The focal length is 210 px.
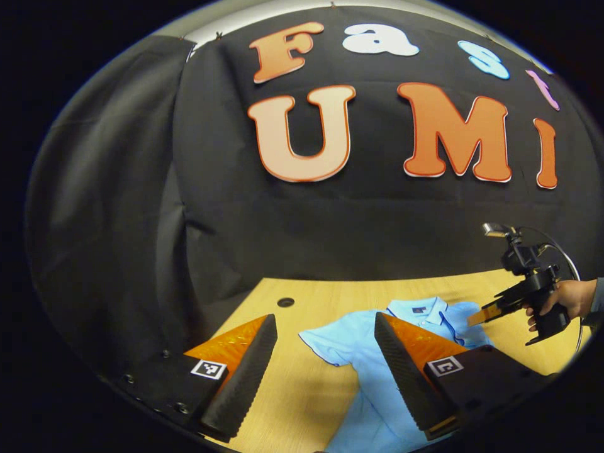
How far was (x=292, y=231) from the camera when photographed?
668 mm

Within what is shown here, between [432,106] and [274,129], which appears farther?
[274,129]

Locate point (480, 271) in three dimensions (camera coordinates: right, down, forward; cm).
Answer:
(66.5, 19.1, 51.9)

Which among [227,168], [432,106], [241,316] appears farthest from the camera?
[227,168]

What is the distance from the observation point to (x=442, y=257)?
21.49 inches

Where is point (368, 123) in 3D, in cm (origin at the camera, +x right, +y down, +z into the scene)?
(17.0, -31.8, 45.6)

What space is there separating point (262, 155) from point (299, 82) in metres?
0.290

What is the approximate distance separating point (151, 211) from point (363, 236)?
0.687 m

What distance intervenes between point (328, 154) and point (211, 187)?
400mm

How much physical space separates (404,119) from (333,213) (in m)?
0.379

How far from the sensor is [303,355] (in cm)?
36.5

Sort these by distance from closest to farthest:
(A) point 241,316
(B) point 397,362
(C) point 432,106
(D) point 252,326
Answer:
1. (B) point 397,362
2. (D) point 252,326
3. (C) point 432,106
4. (A) point 241,316

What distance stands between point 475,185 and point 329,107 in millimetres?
495

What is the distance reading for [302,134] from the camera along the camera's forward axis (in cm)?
52.7

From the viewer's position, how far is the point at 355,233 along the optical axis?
0.605m

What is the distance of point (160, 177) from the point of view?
544 millimetres

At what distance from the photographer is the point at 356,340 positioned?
38.9cm

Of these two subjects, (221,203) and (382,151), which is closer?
(382,151)

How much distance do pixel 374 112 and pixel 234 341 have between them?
1.947 ft

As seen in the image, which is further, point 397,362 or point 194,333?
point 194,333

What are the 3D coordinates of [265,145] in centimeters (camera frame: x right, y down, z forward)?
(-11.7, -28.4, 57.0)

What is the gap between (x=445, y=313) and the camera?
1.253 ft

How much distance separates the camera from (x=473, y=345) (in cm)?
23.8
